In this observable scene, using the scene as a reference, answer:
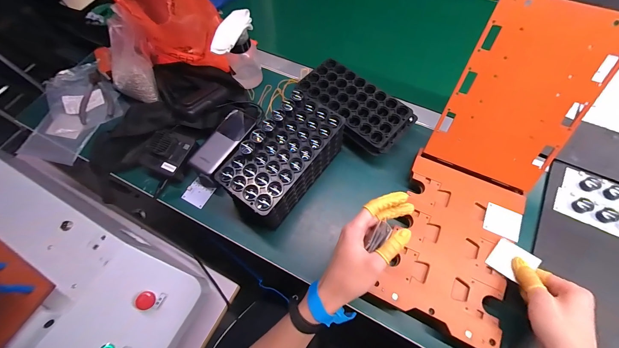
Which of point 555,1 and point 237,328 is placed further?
point 237,328

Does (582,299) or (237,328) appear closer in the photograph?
(582,299)

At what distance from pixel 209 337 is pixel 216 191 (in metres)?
0.330

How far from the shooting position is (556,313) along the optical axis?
0.993 feet

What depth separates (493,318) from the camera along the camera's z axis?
345 millimetres

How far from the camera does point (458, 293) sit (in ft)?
1.179

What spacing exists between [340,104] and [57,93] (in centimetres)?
53.8

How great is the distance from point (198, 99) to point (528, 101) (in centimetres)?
53.1

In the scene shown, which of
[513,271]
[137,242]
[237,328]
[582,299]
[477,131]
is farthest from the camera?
[237,328]

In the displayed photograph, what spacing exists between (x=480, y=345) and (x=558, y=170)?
1.072 ft

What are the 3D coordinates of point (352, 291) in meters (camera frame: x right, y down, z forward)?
(0.051, 0.139, 0.316)

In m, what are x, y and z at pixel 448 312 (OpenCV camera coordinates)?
(0.181, 0.181, 0.349)

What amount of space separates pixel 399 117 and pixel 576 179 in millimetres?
307

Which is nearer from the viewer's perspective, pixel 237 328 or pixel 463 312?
pixel 463 312

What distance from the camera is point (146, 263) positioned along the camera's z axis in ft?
1.498

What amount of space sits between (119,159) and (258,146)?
278mm

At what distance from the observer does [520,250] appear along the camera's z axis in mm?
370

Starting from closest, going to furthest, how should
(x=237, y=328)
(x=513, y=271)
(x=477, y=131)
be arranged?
(x=513, y=271) < (x=477, y=131) < (x=237, y=328)

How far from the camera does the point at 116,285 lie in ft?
1.413

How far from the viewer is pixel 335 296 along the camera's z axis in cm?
32.2

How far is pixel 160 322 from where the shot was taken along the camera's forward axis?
472mm

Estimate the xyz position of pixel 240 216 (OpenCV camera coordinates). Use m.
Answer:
(-0.116, 0.072, 0.454)

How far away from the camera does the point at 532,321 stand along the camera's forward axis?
12.21 inches
